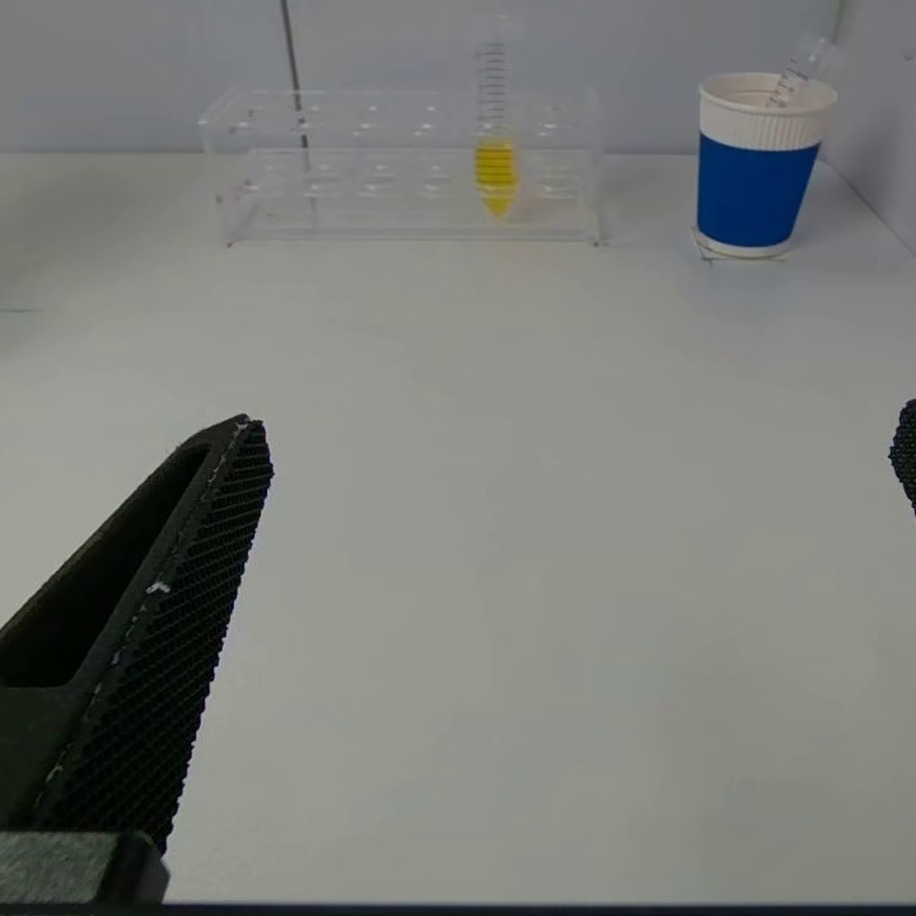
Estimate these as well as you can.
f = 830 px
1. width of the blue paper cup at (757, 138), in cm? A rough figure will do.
My estimate is 6cm.
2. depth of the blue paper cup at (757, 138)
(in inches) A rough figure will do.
The depth is 18in.
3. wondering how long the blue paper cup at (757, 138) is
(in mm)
It's 108mm long.
